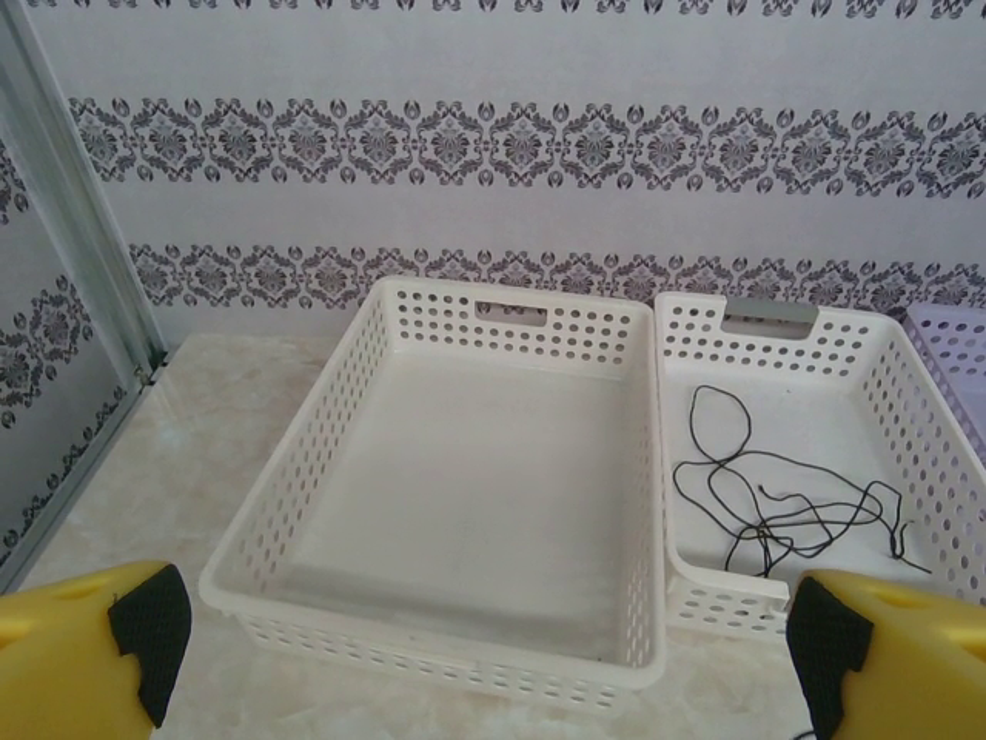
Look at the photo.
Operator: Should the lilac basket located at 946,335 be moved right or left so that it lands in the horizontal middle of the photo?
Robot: left
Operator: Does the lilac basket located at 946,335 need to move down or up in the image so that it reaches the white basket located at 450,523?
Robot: down
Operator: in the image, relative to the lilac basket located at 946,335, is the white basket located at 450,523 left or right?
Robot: left
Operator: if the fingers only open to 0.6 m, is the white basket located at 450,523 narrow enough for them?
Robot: Yes
